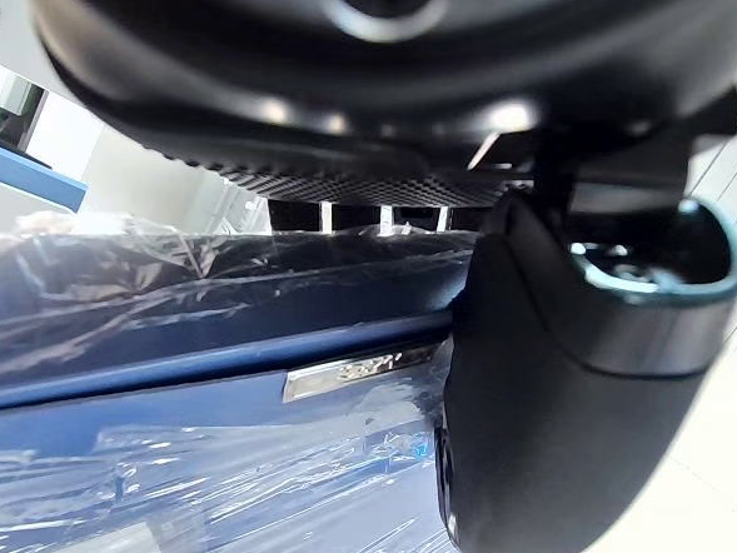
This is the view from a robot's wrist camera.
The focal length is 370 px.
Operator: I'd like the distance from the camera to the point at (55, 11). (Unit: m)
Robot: 0.044 m
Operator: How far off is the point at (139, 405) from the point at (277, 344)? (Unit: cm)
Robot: 2.3 cm
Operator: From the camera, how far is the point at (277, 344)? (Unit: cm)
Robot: 6.5 cm
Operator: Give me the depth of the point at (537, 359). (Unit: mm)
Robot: 48 mm
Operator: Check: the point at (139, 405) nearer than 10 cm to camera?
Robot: yes
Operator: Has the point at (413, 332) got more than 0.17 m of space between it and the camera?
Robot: no
